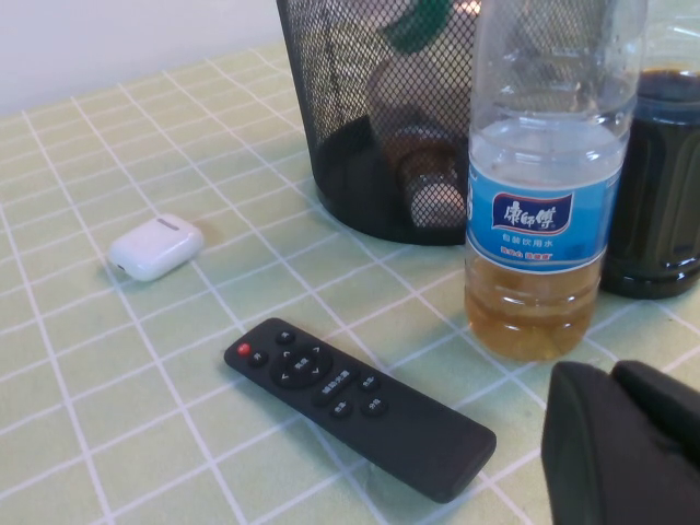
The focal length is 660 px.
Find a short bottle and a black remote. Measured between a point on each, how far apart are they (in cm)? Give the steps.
Short bottle: at (558, 60), depth ≈ 24.4 cm
Black remote: at (429, 445), depth ≈ 28.1 cm
Difference across the image ≈ 15.8 cm
Depth difference = 28.1 - 24.4 = 3.7 cm
Total distance = √(difference across the image² + depth difference²) = √(15.8² + 3.7²) = 16.2 cm
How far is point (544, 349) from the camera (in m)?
0.326
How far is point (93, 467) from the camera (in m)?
0.314
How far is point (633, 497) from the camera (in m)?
0.069
